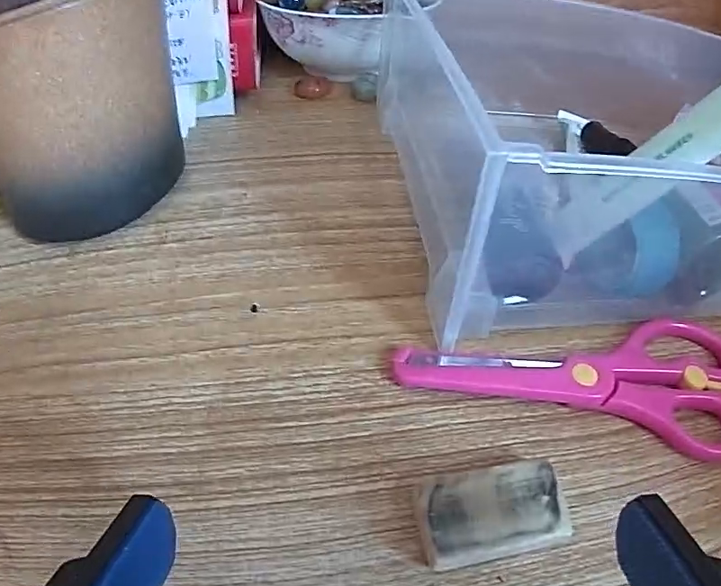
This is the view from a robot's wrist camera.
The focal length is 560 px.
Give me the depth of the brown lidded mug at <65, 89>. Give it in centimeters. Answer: roughly 16.2 cm
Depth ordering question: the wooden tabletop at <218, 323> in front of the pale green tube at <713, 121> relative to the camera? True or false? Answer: false
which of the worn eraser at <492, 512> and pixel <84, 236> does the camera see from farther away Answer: pixel <84, 236>
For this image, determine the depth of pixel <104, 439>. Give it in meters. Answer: roughly 0.153 m
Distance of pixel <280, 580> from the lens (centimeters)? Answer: roughly 12.8 cm
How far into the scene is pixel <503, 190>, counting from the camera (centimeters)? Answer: roughly 13.2 cm
